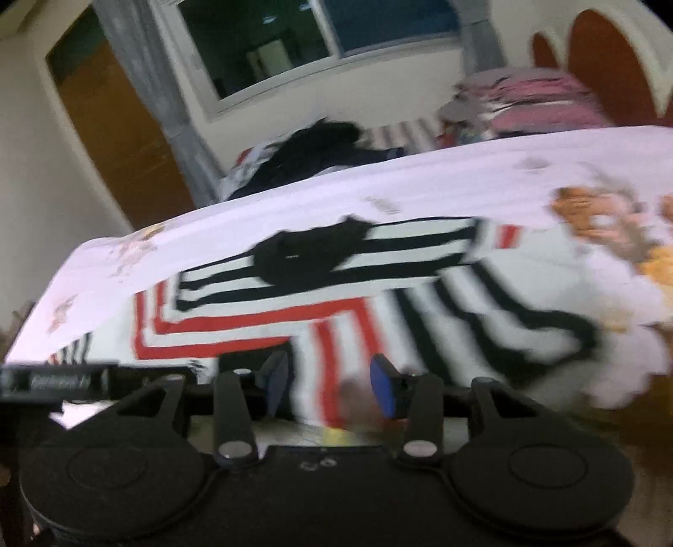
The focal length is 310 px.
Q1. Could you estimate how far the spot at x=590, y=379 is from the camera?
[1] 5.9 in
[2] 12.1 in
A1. 1

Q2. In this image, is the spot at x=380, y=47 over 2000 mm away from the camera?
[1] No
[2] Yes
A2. 1

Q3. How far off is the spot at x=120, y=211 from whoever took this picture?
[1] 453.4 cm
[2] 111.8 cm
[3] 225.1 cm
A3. 3

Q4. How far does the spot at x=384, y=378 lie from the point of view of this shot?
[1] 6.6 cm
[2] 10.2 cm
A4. 2

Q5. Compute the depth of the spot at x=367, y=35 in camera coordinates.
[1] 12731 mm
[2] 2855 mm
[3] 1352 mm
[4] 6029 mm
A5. 3

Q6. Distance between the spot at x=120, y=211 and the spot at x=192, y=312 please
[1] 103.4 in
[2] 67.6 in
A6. 1

